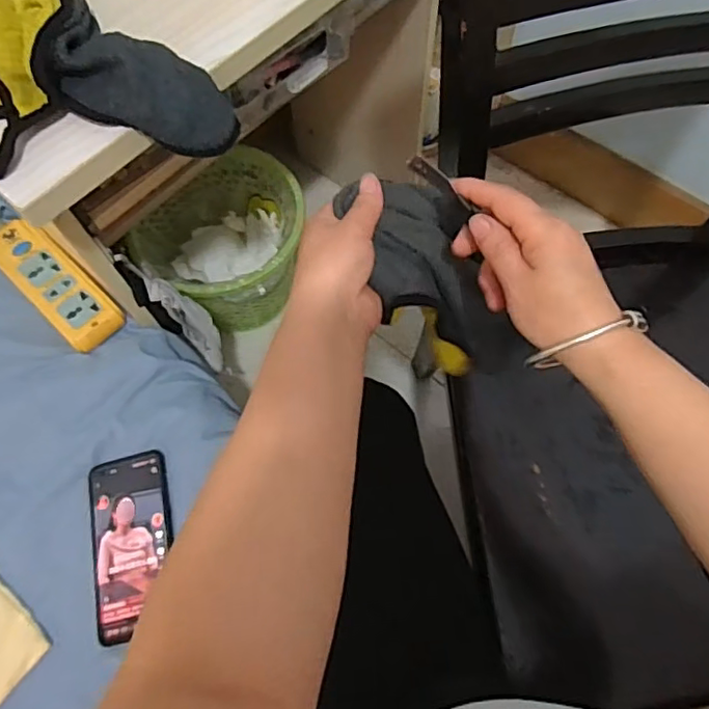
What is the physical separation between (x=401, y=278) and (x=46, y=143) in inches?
10.29

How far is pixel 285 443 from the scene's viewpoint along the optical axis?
0.32 meters

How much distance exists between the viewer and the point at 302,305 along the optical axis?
0.36 meters

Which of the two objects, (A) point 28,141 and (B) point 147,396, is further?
(B) point 147,396

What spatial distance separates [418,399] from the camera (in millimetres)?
1049

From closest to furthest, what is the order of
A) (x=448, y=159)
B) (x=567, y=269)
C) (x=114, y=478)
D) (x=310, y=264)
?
(x=567, y=269), (x=310, y=264), (x=448, y=159), (x=114, y=478)

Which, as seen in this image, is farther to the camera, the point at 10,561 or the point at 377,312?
the point at 10,561

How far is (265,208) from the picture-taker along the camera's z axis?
1.07 meters

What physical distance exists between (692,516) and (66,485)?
0.53 metres

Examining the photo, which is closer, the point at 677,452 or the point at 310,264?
the point at 677,452

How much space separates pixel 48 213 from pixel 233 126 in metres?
0.14

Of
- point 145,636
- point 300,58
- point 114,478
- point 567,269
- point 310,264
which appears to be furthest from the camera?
point 114,478

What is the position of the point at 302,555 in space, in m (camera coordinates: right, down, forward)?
(-0.025, 0.094, 0.315)

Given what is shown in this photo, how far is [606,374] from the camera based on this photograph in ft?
1.07

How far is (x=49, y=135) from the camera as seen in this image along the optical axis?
39.7cm

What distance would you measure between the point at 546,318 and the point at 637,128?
884 mm

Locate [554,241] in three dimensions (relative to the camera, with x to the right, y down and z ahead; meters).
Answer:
(0.113, -0.066, 0.333)

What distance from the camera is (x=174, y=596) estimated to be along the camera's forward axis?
0.978 feet

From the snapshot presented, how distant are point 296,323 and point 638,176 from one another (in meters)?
0.95

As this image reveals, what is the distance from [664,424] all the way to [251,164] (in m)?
0.84

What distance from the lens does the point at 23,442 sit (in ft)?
2.04

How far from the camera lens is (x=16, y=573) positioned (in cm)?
58.6

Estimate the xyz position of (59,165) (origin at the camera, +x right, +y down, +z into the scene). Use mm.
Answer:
(-201, -130, 394)
